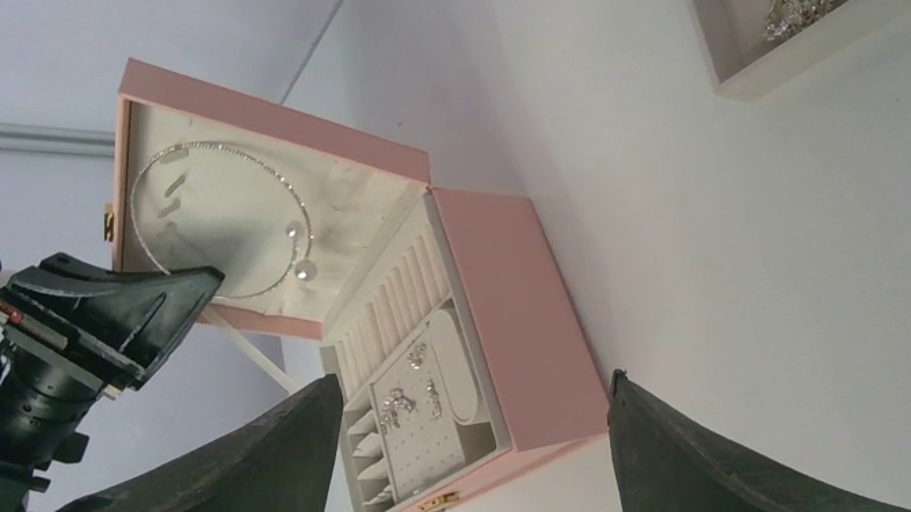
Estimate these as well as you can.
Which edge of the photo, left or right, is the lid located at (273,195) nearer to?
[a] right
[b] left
[b]
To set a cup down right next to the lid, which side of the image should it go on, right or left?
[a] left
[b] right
[a]
